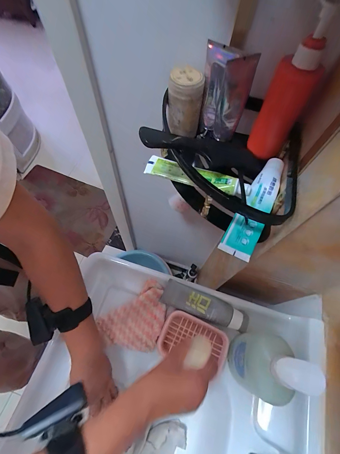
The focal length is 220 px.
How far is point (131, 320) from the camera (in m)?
0.430
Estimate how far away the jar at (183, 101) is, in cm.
36.1
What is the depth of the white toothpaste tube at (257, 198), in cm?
33.2
